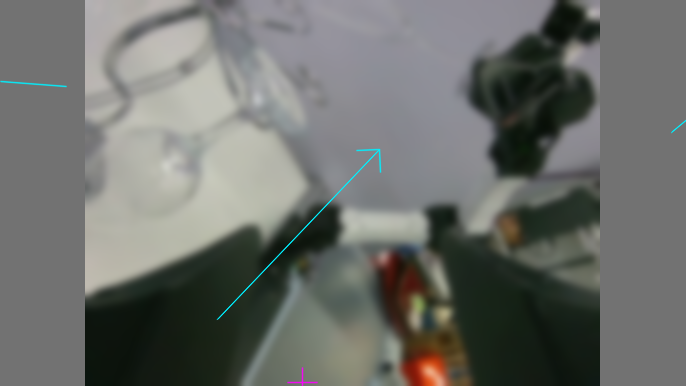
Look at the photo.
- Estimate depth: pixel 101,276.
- 38.6 cm
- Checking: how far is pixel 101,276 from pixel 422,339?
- 285.6 cm
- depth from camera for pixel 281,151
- 84.2 cm
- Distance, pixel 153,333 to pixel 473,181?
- 88.6 cm
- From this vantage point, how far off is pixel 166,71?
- 57.2 cm
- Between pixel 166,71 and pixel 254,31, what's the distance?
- 32.3 cm
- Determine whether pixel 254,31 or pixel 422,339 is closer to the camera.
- Pixel 254,31
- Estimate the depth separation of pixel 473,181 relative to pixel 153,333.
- 79.2 cm
